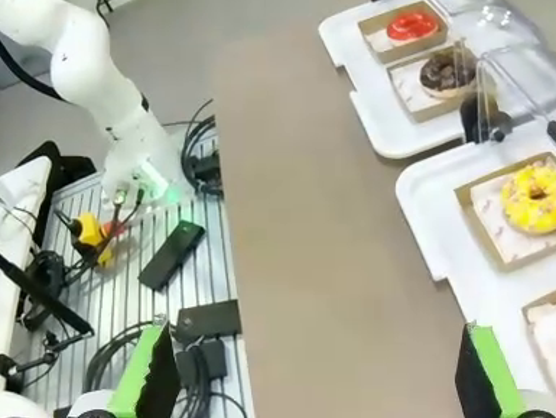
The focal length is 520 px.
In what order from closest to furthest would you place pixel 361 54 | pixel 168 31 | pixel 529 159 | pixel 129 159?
pixel 529 159, pixel 361 54, pixel 129 159, pixel 168 31

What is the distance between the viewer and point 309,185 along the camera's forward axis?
2.517ft

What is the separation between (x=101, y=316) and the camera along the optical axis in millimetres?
947

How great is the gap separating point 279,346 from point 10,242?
760 millimetres

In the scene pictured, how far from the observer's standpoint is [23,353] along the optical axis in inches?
36.98

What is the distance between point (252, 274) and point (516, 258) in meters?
0.340

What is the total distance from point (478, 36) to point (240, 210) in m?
0.420

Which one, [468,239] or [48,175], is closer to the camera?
[468,239]

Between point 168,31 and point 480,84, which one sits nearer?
point 480,84

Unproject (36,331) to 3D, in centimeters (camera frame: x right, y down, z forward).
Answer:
(-48.7, 25.0, 96.2)

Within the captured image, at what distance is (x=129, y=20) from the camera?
400.1 centimetres

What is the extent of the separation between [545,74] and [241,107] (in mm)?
589

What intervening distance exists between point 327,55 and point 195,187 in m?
0.374

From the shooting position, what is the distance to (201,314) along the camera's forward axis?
2.794 ft

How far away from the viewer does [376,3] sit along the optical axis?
3.280ft

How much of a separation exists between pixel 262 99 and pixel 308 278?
0.419 m

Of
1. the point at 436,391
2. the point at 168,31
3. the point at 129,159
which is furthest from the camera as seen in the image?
the point at 168,31

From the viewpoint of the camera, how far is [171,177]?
1.088 m

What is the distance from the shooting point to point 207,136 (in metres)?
1.155

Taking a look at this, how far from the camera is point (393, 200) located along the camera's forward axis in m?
0.692

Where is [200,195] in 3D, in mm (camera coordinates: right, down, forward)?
(-160, -26, 1062)

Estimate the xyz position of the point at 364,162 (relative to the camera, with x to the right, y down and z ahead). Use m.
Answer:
(0.127, -0.067, 0.756)

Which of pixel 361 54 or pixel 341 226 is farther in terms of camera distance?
pixel 361 54
